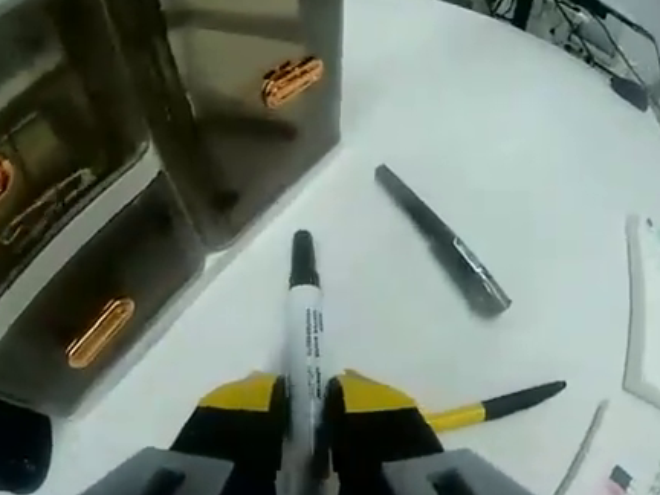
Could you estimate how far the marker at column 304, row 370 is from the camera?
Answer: About 11 cm.
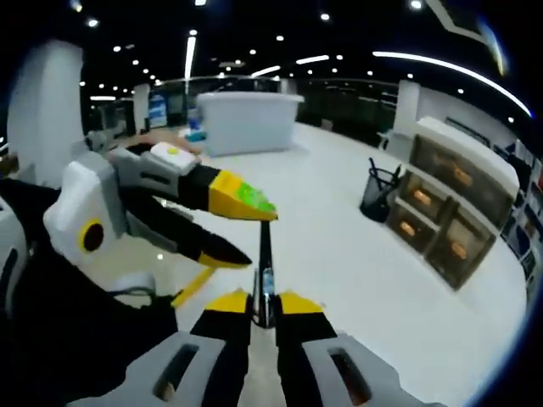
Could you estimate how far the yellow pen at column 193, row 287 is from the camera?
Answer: About 20 cm.
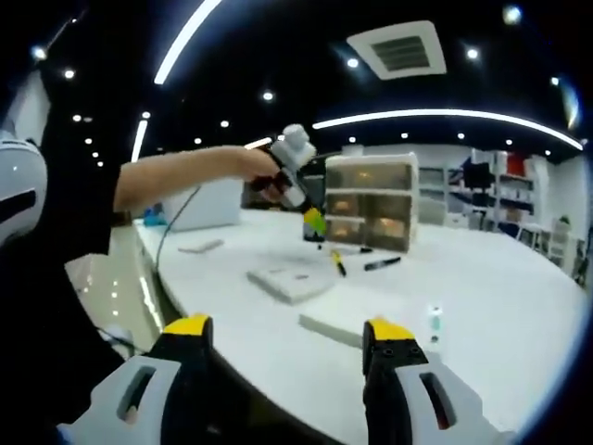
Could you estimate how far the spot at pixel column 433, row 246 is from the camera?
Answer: About 46 cm.
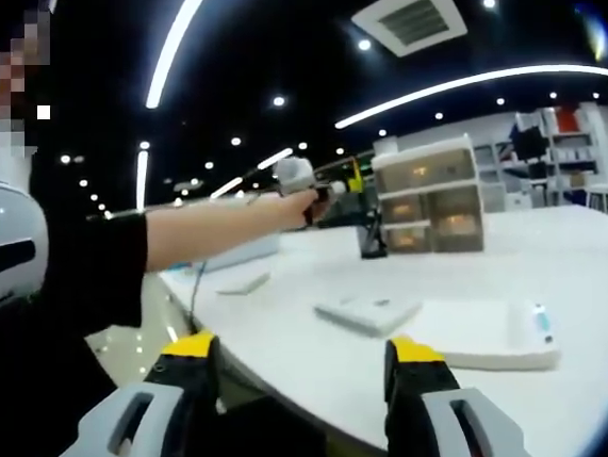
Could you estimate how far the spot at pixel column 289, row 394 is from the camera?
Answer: About 14 cm.
